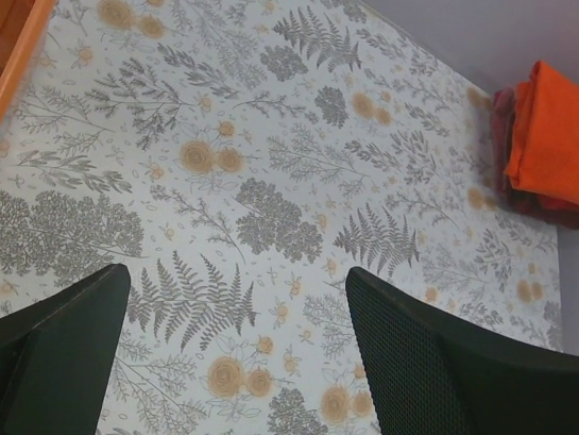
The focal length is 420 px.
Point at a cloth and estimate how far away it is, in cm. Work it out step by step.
Pixel: (547, 159)
Opposite edges: (546, 64), (546, 195)
Apparent size = 195 - 64 = 131 px
True size ~ 20.9 cm
Distance from the camera = focal length * true size / apparent size = 420 * 20.9 / 131 = 67.0 cm
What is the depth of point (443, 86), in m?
0.716
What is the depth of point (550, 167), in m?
0.634
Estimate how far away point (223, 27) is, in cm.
52.2
